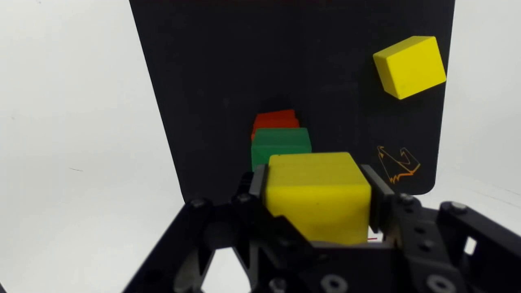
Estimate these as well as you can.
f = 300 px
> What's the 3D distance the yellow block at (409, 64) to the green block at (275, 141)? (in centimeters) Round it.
roughly 17 cm
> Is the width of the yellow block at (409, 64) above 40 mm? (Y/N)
Y
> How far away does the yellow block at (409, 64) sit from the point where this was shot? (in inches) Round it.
roughly 12 in
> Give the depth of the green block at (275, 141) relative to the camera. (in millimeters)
roughly 257 mm
